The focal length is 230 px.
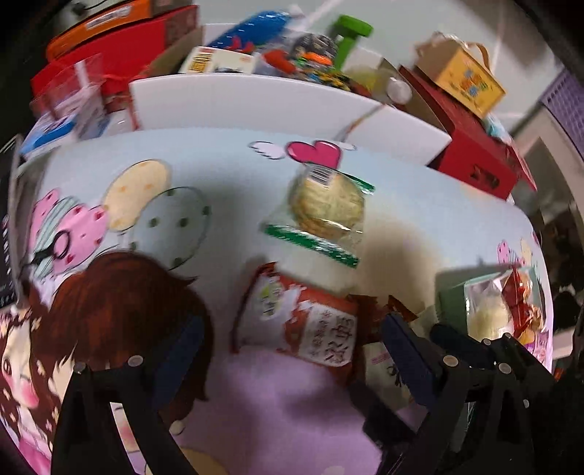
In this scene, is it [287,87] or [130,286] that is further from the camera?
[287,87]

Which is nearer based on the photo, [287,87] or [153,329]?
[153,329]

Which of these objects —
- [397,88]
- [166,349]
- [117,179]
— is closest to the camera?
[166,349]

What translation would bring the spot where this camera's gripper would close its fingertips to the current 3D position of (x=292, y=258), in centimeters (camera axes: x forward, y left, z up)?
(1.9, -0.2, 3.0)

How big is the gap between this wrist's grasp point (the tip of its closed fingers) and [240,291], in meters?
0.032

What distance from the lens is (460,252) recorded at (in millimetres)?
198

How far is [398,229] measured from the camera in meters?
0.183

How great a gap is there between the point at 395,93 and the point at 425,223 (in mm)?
218

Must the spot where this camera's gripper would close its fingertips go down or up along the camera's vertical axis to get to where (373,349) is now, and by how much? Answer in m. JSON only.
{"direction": "down", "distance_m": 0.024}

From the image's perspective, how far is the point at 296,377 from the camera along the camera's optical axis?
122mm

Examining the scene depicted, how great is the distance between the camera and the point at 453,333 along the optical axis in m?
0.125

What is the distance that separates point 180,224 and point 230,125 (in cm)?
14.0

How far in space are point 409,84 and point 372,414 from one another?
0.484 metres

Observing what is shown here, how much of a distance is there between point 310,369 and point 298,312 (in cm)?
4.3

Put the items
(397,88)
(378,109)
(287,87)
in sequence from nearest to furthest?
1. (287,87)
2. (378,109)
3. (397,88)

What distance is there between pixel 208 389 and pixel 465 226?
0.313 meters

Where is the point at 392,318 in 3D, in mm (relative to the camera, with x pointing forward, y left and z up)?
(100, -51, -33)

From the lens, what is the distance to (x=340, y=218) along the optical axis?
0.492 ft

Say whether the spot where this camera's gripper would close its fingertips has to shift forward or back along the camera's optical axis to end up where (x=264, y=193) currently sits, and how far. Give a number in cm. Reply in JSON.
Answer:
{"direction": "forward", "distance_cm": 3.2}

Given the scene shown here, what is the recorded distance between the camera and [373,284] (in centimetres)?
15.7

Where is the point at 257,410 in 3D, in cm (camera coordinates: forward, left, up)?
(10.9, 2.0, -9.5)

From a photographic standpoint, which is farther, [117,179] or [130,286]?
[117,179]

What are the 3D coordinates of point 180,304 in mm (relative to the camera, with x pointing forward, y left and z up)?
(122, 67, -32)

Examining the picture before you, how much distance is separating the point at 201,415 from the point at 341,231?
151 mm

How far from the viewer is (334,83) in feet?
0.947

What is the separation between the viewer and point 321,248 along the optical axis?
0.499 feet

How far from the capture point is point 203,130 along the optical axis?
0.584 ft
